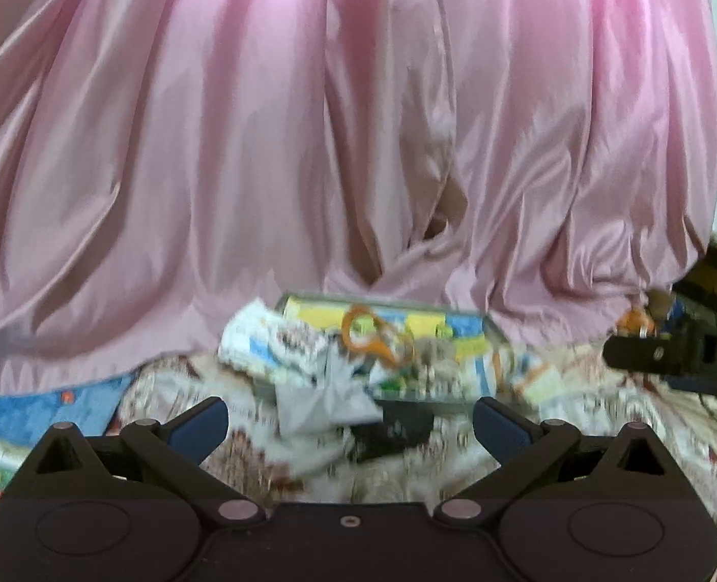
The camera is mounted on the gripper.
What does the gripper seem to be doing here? It seems to be approaching a box of mixed items, perhaps to pick something up or tidy them.
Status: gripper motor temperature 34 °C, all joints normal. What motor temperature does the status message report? 34 °C
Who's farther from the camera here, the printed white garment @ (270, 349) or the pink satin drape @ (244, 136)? The pink satin drape.
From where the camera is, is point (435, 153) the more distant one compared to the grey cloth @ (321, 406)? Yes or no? Yes.
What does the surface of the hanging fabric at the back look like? Shiny and satiny, with loose folds
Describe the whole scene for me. An open dark gripper faces a shallow box filled with a jumble of small items, including an orange looped object and some pale cloth-like pieces. The box sits on a pale patterned cloth, with a shiny pink curtain hanging behind it. More objects are partly visible at the right edge, and there is something blue at the left.
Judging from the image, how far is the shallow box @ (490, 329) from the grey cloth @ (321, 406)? 376 millimetres.
